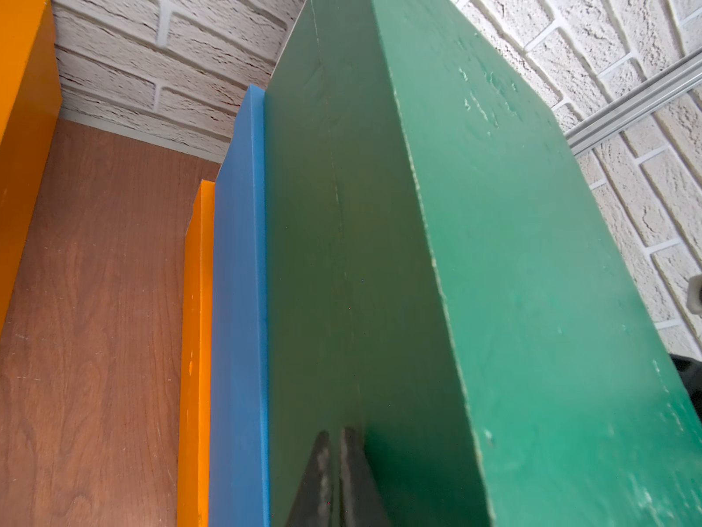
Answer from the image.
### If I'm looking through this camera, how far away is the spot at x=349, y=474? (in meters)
~0.071m.

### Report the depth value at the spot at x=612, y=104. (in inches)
~23.0in.

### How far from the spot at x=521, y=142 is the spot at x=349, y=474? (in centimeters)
~18.7cm.

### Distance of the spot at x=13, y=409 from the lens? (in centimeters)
~25.1cm.

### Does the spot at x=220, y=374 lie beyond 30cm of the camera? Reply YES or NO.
NO.

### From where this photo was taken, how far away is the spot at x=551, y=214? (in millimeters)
~164mm.

